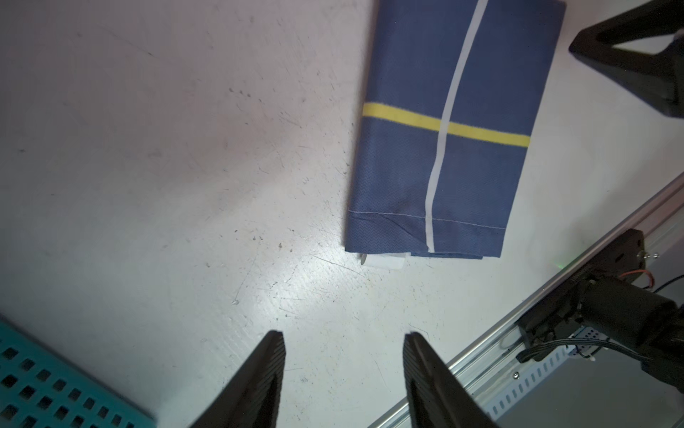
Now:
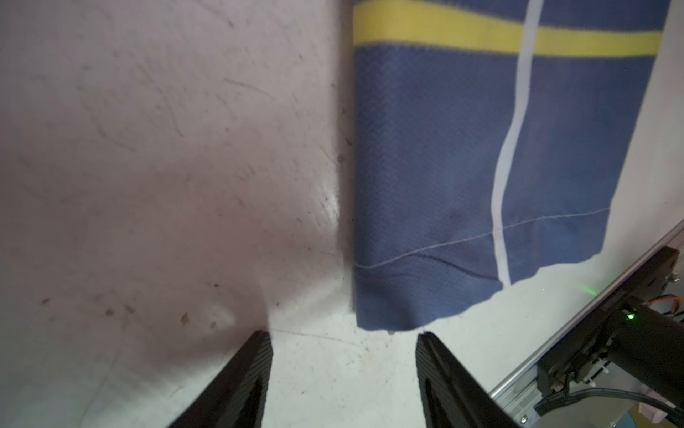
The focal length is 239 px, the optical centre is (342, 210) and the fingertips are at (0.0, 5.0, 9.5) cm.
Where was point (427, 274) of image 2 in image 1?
[384, 225]
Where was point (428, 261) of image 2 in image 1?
[385, 220]
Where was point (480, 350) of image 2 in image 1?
[455, 298]
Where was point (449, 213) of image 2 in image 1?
[400, 199]
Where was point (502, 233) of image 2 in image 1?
[431, 221]
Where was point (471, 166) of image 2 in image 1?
[413, 178]
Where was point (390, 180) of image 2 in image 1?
[369, 169]
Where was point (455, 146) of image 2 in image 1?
[404, 165]
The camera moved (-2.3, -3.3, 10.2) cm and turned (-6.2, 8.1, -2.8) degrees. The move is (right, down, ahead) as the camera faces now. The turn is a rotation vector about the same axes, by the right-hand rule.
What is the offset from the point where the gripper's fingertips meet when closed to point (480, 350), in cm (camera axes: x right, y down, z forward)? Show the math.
In image 1: (455, 298)
Lens distortion: small
Corrected for the turn = (455, 298) rotated by (6.2, -8.1, 2.8) degrees = (410, 270)
Shift in y = 270 - 350 = -80 px
Pixels from centre = 270 - 210 = 60 px
Depth = (focal length × move down - pixels from centre × move ahead) / shift = (239 × (-3.3) - 60 × 10.2) / (-80) = (-788.7 - 612) / (-80) = -1400.7 / (-80) = 17.5 cm
Right of the camera ≈ 10.1 cm
Down from the camera ≈ 9.6 cm
Offset = (right, down, depth) - fingertips = (10.1, 9.6, 17.5) - (0.0, 5.0, 9.5) = (10.1, 4.6, 8.0) cm
Between the fingers? no
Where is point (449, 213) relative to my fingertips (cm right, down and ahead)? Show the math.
In image 1: (400, 199)
Lens distortion: small
Corrected for the turn = (400, 199) rotated by (6.2, -8.1, 2.8) degrees = (367, 175)
Shift in x = 367 - 449 = -82 px
Pixels from centre = 367 - 342 = 25 px
Depth = (focal length × move right - pixels from centre × move ahead) / shift = (239 × (-2.3) - 25 × 10.2) / (-82) = (-549.7 - 255) / (-82) = -804.7 / (-82) = 9.8 cm
Right of the camera = (x - centre x) × depth / focal length = (449 - 342) × 9.8 / 239 = 4.4 cm
Down from the camera = (y - centre y) × depth / focal length = (213 - 210) × 9.8 / 239 = 0.1 cm
Offset = (right, down, depth) - fingertips = (4.4, 0.1, 9.8) - (0.0, 5.0, 9.5) = (4.4, -4.9, 0.3) cm
Between the fingers? no
